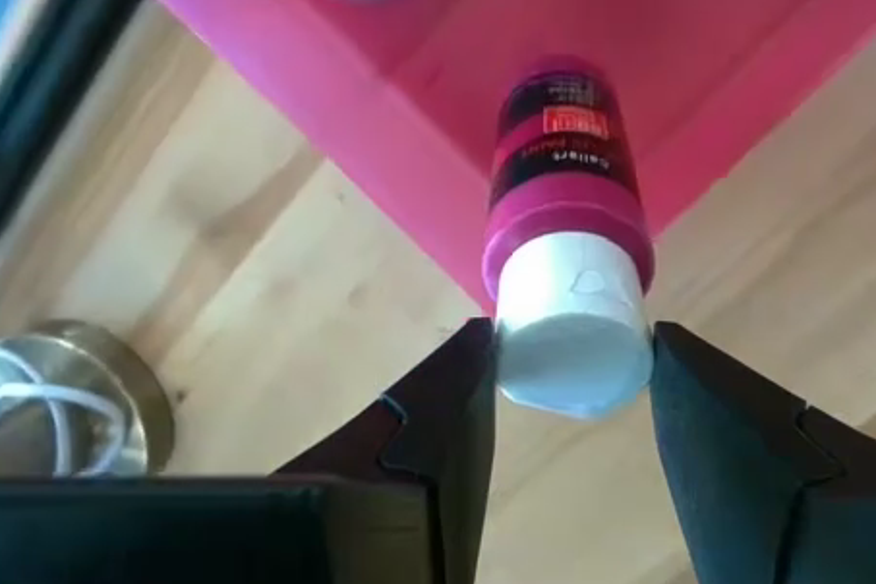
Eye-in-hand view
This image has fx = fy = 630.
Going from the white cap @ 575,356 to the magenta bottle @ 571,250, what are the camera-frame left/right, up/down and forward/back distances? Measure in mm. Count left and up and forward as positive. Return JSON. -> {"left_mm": 0, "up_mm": 17, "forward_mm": 7}
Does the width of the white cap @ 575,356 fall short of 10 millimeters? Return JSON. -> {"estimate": false}
